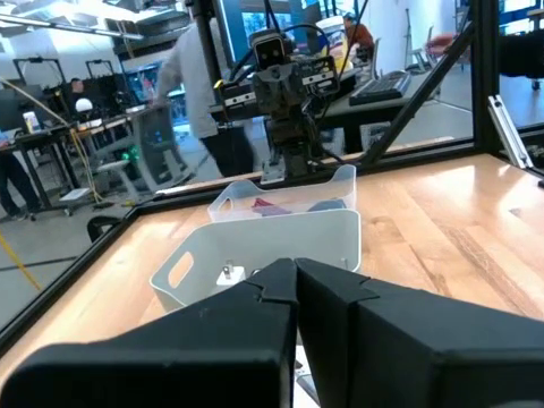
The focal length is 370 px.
Which is farther away in this picture, the spot at (96, 185) or the spot at (27, 238)?
Answer: The spot at (96, 185).
What's the z-distance of the spot at (107, 66) from the camera? No need to be exact. Don't use digits.
Answer: Four hundred fifty-three centimetres.
the depth at the spot at (136, 35)? No need to be exact. Don't use digits.
Answer: Four hundred thirty-two centimetres.
Out of the spot at (530, 245) and the spot at (349, 311), which is closer in?
Answer: The spot at (349, 311).
Tell me if the spot at (78, 125) is nearer to the camera than 180 centimetres.
Answer: No.
